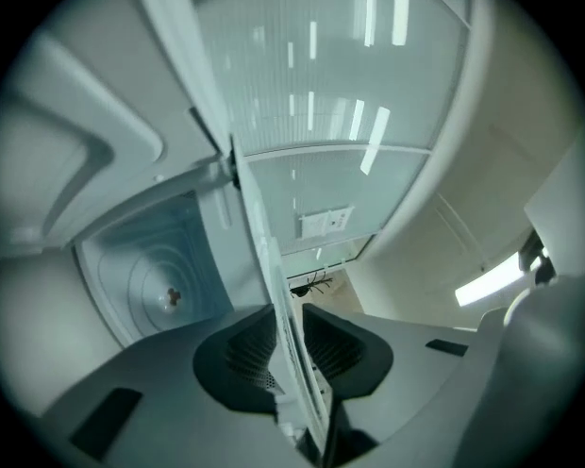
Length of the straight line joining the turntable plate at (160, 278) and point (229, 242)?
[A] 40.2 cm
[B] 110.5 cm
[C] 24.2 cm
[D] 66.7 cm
C
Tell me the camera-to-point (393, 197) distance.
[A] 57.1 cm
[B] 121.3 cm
B
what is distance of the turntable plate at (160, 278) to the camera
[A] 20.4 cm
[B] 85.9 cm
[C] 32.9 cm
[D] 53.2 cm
A
